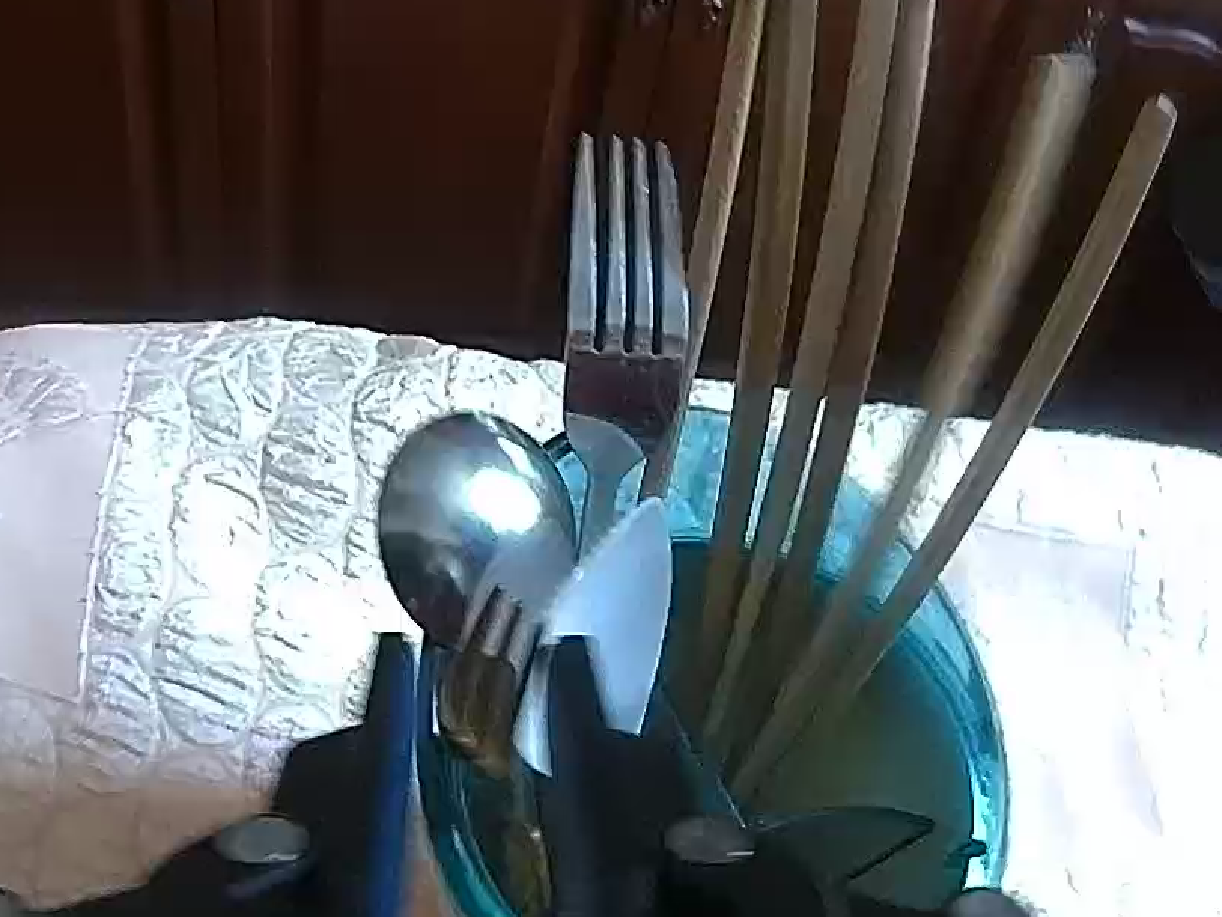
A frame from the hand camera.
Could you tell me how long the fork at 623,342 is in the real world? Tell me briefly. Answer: The true length of the fork at 623,342, not its pixel size, is 6.5 cm.
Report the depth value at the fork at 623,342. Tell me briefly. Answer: From where the picture was taken, the fork at 623,342 is about 16.2 cm away.
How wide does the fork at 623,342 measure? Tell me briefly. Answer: A gripper closing on the fork at 623,342 needs an opening of about 2.2 cm.
